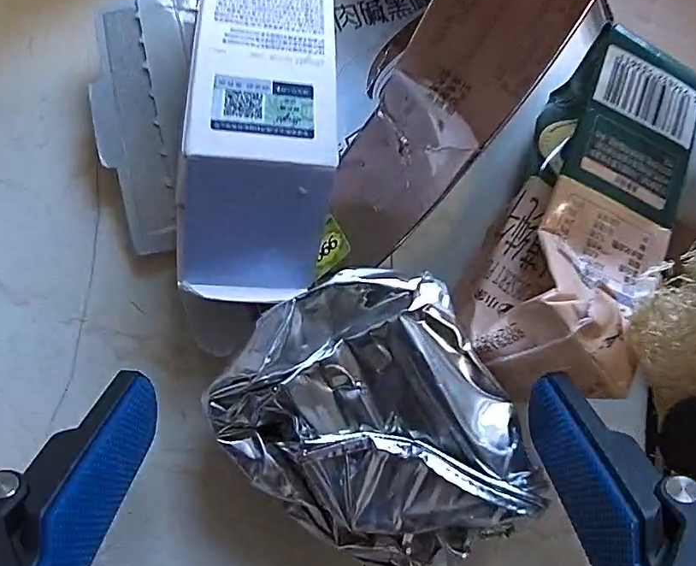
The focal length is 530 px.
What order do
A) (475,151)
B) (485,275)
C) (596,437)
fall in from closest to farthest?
1. (596,437)
2. (475,151)
3. (485,275)

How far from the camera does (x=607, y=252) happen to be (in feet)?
0.421

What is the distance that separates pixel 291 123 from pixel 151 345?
0.074 metres

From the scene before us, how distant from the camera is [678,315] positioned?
9.9cm

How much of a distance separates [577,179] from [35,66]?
0.600 feet

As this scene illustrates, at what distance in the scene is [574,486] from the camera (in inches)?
3.48

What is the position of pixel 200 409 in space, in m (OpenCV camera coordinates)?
(-0.041, 0.036, 0.141)

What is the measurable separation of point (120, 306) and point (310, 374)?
6.9cm

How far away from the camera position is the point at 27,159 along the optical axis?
0.147m

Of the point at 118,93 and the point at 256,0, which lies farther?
the point at 118,93

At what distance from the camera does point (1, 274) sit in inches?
5.45

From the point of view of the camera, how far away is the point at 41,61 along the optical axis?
0.507 feet

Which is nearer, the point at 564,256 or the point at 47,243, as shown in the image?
the point at 564,256

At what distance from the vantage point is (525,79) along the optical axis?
0.108 metres

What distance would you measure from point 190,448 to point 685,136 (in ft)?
0.553

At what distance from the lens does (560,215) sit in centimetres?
12.8

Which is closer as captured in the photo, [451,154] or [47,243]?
[451,154]

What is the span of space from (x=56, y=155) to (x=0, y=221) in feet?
0.094

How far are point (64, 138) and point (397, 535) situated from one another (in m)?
0.152

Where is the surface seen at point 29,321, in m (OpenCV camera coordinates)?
(-0.095, 0.013, 0.137)

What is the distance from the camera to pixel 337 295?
111mm

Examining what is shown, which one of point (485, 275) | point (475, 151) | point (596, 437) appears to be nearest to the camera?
point (596, 437)

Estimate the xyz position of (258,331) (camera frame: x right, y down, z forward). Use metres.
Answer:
(-0.019, 0.011, 0.114)
